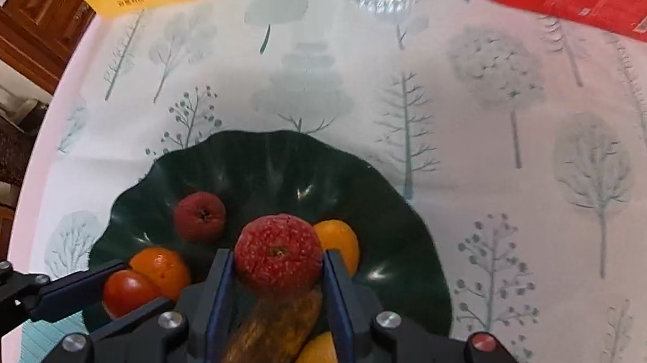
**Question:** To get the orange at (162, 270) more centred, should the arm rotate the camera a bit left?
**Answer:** yes

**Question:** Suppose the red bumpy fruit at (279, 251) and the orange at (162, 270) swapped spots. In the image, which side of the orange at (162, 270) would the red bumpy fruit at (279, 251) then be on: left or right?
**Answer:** left

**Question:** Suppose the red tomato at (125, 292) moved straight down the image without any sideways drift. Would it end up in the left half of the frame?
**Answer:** yes

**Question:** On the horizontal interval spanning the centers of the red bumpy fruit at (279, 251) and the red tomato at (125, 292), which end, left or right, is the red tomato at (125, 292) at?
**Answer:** left

